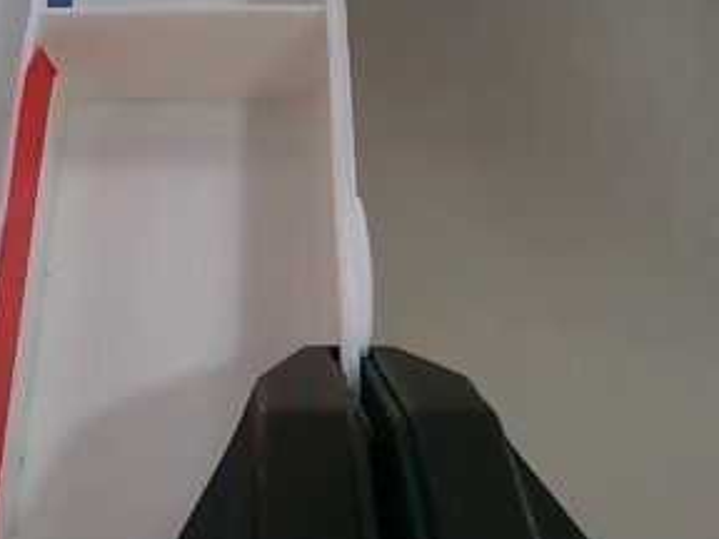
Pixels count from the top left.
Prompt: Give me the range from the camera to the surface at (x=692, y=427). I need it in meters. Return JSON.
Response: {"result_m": 0.132}

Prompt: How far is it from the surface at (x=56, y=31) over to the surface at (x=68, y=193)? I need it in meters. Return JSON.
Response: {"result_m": 0.021}

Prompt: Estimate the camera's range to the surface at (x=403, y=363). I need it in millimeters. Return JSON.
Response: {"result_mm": 96}

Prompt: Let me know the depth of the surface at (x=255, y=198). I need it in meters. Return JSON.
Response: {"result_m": 0.132}

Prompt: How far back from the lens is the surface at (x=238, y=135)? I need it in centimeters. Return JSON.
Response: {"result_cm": 13.7}

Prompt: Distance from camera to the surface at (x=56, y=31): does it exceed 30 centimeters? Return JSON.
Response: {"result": false}

